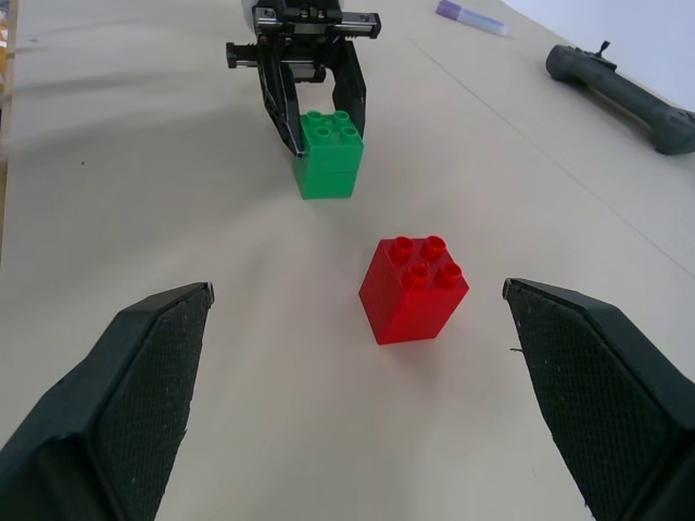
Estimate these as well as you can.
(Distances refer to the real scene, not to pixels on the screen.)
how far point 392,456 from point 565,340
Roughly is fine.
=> 10 cm
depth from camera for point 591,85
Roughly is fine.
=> 51 cm
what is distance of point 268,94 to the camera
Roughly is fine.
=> 25 cm
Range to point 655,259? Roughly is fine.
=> 29 cm
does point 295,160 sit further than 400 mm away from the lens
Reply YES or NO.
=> NO
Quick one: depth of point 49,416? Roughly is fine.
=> 6 cm
